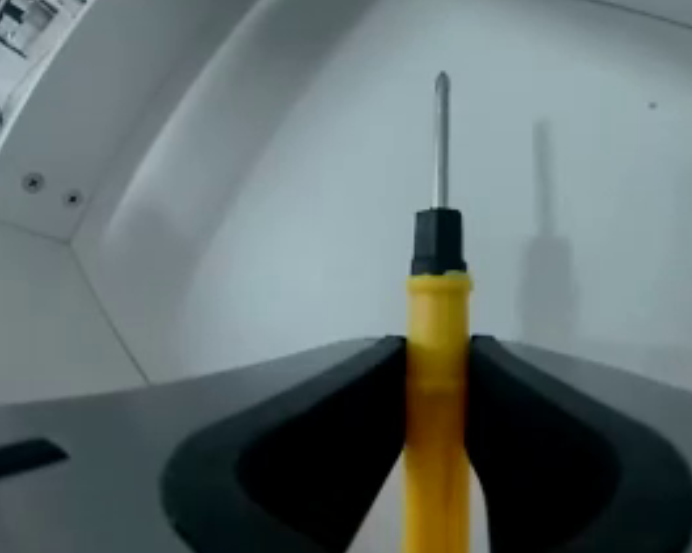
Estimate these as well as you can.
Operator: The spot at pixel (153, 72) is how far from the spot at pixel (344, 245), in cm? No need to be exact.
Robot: 22
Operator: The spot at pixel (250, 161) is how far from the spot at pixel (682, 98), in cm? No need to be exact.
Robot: 22
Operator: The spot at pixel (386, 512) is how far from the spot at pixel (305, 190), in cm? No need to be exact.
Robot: 14
